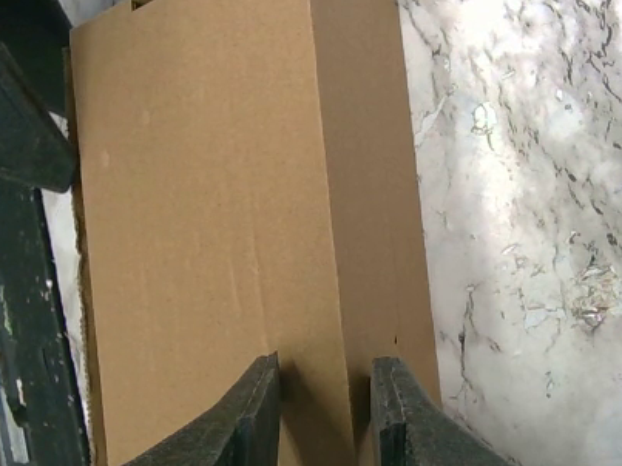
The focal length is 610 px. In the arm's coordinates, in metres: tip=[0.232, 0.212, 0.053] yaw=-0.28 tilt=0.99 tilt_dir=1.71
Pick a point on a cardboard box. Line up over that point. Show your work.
Cardboard box: at (252, 219)
Spot straight below the gripper: (328, 367)
Gap right in the picture ≈ -0.018 m
Gap up in the picture ≈ 0.037 m
Picture right, in the arm's axes = (cos(yaw), sin(yaw)) = (cos(-0.28), sin(-0.28)) = (0.961, -0.276)
Picture up, in the arm's axes = (-sin(yaw), cos(yaw)) = (0.276, 0.961)
Move = gap right × picture right + gap up × picture up = -0.018 × (0.961, -0.276) + 0.037 × (0.276, 0.961) = (-0.007, 0.041) m
Goal = tip + move = (0.232, 0.212) + (-0.007, 0.041) = (0.225, 0.253) m
Length of the move = √((-0.007)² + 0.041²) = 0.042 m
Lined up to begin with (within 0.02 m)? 0.042 ≥ 0.02, so no
